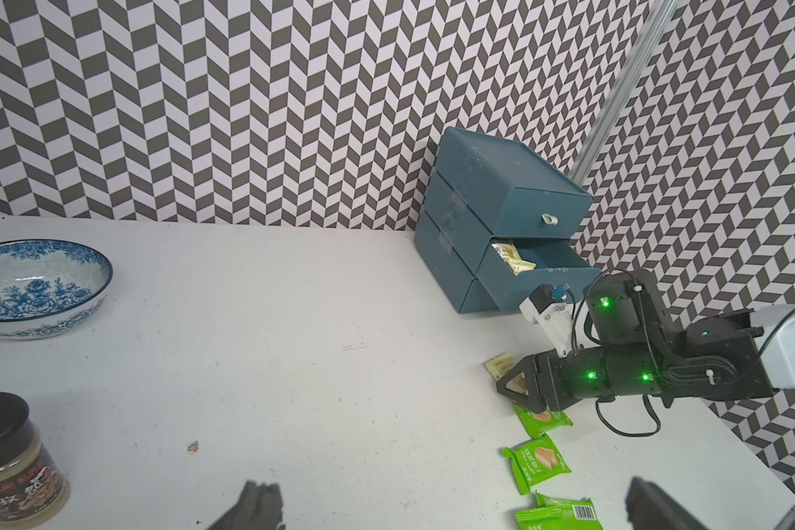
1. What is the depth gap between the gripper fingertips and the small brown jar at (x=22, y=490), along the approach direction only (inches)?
4.0
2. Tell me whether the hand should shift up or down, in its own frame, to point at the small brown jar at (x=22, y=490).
down
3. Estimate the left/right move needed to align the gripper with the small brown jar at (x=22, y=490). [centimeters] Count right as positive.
-28.4
